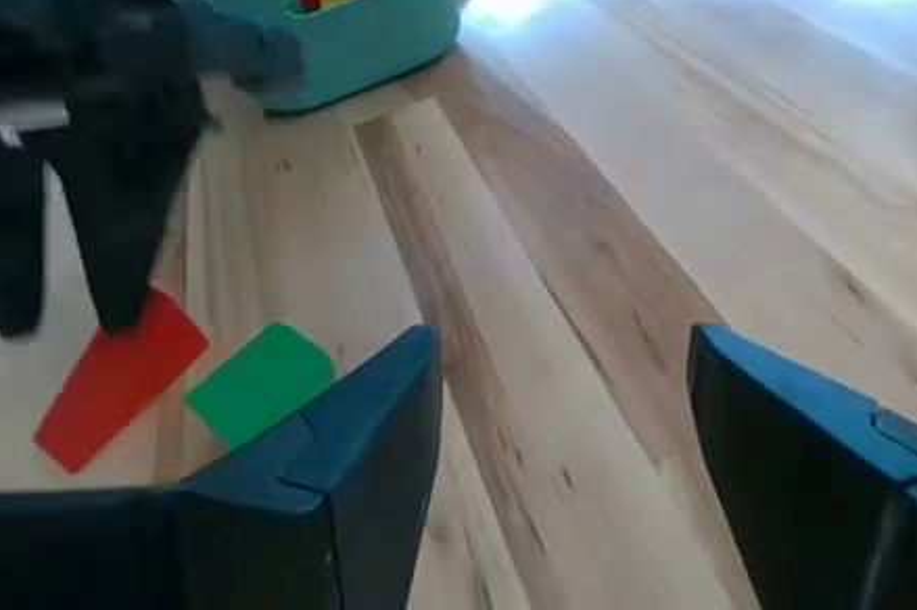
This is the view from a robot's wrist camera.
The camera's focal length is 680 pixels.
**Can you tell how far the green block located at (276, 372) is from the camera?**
The depth is 21.3 cm.

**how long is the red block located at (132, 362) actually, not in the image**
It measures roughly 6.6 cm.

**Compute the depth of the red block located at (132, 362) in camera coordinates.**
About 22.7 cm from the camera.

